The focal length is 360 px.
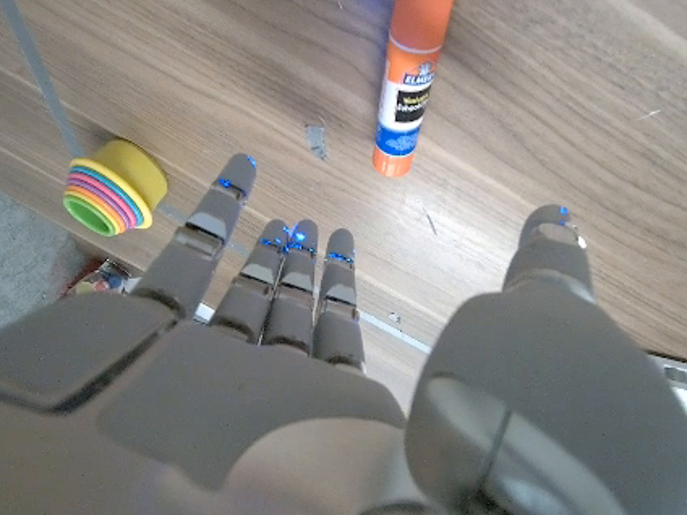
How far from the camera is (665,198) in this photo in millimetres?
201

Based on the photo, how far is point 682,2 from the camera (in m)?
0.143

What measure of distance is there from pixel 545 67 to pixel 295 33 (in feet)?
0.463

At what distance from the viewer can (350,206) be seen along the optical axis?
312 mm

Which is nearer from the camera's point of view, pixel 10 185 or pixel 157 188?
pixel 157 188

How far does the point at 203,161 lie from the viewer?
348 millimetres

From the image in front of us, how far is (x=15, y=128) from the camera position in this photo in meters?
0.445

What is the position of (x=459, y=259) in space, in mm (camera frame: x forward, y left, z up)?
(309, -101, -2)

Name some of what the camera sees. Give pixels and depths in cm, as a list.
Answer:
- glue stick [409,68]: 17.9 cm
- stacked cups [114,188]: 34.5 cm

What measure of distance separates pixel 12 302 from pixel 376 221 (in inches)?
34.68

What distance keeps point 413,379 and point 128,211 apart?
1.395 ft

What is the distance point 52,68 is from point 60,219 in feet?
1.217

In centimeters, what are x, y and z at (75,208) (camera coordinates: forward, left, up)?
(36.0, 26.0, 4.4)

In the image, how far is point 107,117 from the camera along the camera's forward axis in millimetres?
356

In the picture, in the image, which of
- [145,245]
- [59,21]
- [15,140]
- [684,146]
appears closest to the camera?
[684,146]

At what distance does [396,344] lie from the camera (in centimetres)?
47.8

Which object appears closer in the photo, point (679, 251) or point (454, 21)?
point (454, 21)

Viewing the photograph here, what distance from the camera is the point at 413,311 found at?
39.9 centimetres
